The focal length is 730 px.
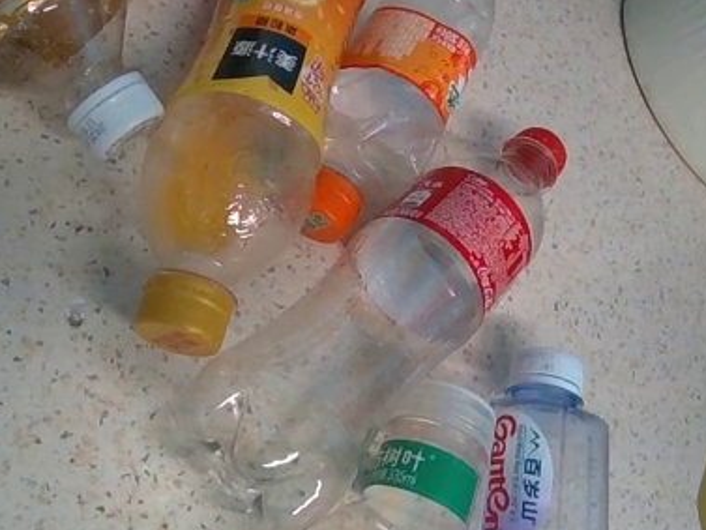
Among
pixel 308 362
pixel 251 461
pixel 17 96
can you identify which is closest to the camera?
pixel 251 461

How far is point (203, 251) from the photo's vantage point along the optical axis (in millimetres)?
238

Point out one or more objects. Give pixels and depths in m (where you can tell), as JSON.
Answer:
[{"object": "orange juice bottle", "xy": [244, 115], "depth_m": 0.248}, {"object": "red-capped bottle", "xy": [450, 235], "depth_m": 0.285}, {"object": "clear water bottle", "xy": [544, 476]}, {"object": "green band", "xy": [412, 476]}]

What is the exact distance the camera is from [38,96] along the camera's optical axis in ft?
0.801

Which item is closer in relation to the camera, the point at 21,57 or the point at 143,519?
the point at 21,57

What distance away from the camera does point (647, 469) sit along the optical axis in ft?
1.315

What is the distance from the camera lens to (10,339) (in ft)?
0.788

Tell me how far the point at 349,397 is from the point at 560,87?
0.309 metres

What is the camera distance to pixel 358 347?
25.3cm

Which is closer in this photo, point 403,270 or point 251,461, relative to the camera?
point 251,461

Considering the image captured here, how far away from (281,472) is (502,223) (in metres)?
0.138

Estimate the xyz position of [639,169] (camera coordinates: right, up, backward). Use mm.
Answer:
(192, 65, -491)

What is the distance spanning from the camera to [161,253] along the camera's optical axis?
0.243m

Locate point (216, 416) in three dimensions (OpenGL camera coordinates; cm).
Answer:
(-4.2, -4.6, -22.7)

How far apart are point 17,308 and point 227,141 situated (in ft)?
0.298

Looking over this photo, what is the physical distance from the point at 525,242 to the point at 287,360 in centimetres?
12.5

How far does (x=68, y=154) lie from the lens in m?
0.269

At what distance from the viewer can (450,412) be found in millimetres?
279
